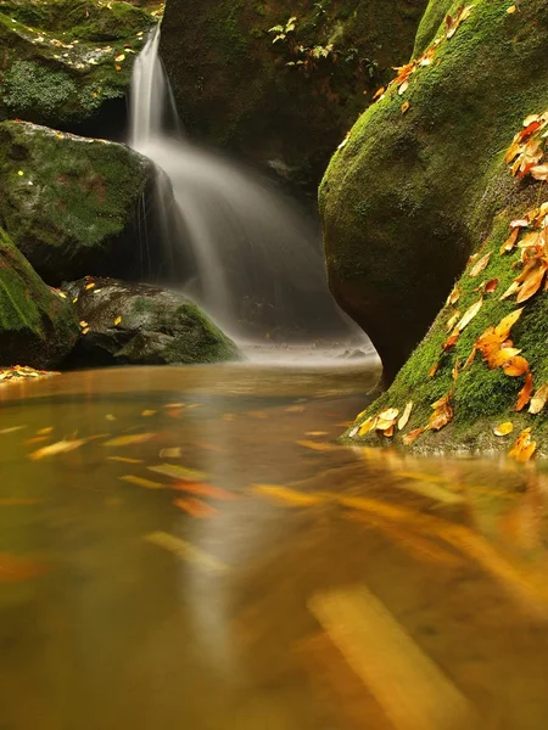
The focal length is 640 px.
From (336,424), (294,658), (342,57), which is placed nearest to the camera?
(294,658)

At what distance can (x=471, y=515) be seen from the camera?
1388 millimetres

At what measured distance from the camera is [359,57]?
11688 millimetres

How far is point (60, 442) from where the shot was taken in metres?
2.82

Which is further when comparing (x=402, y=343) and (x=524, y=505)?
(x=402, y=343)

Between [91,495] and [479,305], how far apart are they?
1.54 m

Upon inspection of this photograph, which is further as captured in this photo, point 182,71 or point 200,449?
point 182,71

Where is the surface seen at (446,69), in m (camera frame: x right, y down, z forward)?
(0.94, -1.61, 3.50)

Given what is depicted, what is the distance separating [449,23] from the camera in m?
3.86

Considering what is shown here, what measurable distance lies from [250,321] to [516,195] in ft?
34.9

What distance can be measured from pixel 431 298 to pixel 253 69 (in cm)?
1024

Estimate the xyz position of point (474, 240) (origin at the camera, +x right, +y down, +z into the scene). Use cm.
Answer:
(99, -61, 316)

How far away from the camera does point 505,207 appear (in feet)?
9.18

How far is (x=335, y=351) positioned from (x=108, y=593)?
10.6 m

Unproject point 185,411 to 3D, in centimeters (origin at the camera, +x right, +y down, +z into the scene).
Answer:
(-53, 28, 387)

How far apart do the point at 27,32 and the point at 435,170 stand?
518 inches

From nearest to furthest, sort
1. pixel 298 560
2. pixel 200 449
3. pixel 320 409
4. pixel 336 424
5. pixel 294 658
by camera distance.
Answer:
pixel 294 658
pixel 298 560
pixel 200 449
pixel 336 424
pixel 320 409

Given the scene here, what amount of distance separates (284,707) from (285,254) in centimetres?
1349

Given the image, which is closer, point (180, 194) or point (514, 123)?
point (514, 123)

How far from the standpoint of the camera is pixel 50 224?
10.2m

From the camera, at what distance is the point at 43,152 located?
412 inches

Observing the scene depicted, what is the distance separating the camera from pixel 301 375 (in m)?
6.61

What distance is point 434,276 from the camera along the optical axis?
3.68m
